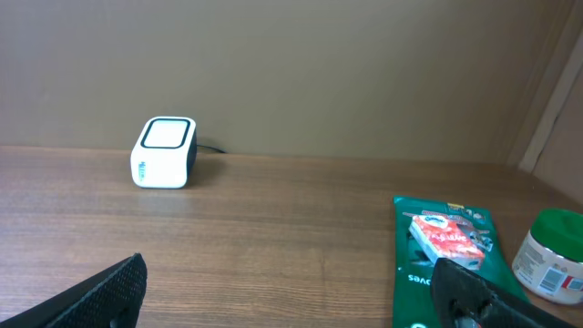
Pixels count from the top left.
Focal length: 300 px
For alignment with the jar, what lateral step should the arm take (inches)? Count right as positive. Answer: 11.0
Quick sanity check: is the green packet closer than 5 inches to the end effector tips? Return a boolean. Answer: false
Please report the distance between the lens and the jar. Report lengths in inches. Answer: 12.4
